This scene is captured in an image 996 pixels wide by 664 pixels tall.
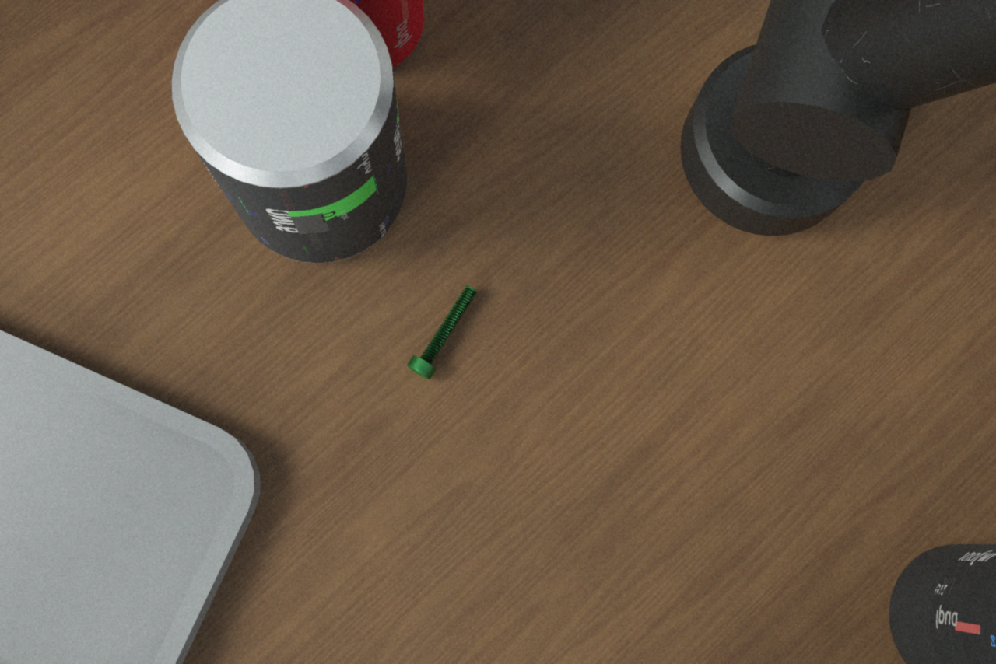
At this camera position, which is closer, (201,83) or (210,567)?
(201,83)

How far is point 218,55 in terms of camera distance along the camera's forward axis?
14.56 inches

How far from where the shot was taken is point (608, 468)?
0.459 meters

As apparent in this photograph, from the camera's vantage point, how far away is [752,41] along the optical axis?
19.55 inches

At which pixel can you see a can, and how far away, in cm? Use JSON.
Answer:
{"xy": [296, 122], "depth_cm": 36.6}

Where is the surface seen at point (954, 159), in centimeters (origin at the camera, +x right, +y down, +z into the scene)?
(20.1, -7.6, 49.0)

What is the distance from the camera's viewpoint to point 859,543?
1.499 feet

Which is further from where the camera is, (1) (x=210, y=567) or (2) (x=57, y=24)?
(2) (x=57, y=24)

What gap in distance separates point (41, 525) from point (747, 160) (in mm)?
319

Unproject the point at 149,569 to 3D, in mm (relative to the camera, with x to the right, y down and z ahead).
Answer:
(-139, 95, 442)

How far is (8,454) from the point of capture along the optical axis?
448 millimetres

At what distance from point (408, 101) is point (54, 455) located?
0.209 meters

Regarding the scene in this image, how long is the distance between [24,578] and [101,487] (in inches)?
1.79

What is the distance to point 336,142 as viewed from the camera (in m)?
0.366

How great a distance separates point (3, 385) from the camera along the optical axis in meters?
0.453

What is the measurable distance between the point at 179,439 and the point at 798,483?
0.838 feet

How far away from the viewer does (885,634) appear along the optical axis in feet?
1.478

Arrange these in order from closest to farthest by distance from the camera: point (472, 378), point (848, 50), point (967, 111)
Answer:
point (848, 50) < point (472, 378) < point (967, 111)
